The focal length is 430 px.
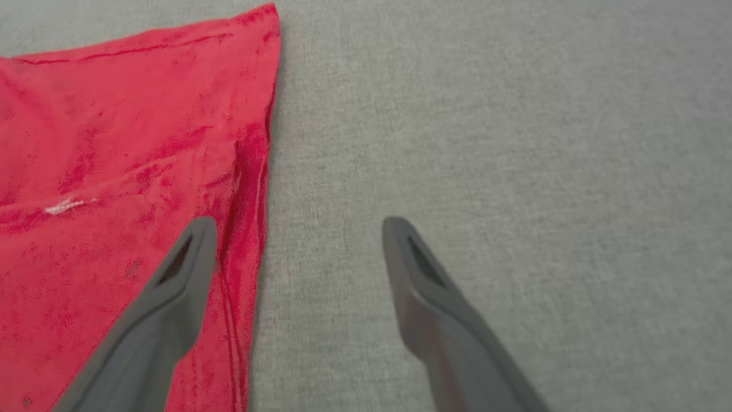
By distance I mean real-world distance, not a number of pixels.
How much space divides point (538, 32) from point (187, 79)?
19.0 centimetres

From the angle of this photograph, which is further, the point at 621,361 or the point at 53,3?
the point at 53,3

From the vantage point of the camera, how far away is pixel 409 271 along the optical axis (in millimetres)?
88

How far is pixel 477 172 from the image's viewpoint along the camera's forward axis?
0.19 metres

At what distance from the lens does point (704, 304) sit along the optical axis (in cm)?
16.2

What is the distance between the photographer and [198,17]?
26.1 cm

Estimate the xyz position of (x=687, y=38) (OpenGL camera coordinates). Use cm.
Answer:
(16.1, 8.5, -23.3)

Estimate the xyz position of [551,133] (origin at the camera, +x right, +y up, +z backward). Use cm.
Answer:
(8.0, 3.2, -20.0)

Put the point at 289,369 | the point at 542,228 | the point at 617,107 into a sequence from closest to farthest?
the point at 289,369 < the point at 542,228 < the point at 617,107

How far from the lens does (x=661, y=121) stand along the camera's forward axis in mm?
204

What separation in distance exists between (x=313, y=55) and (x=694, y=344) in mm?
203

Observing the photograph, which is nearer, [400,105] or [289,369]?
[289,369]

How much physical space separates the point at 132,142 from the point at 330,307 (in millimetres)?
134

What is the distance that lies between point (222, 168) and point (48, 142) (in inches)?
4.61

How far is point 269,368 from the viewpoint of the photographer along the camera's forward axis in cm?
14.9

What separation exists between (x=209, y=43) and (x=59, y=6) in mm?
175

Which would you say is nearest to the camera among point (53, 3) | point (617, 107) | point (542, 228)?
point (542, 228)

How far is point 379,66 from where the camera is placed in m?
0.22

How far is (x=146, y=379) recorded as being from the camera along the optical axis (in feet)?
0.21

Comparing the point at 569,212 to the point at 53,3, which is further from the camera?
the point at 53,3

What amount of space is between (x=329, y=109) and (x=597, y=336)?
0.470ft

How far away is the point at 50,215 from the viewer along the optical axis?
165 millimetres

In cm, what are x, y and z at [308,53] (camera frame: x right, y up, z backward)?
(-3.2, 8.5, -23.2)
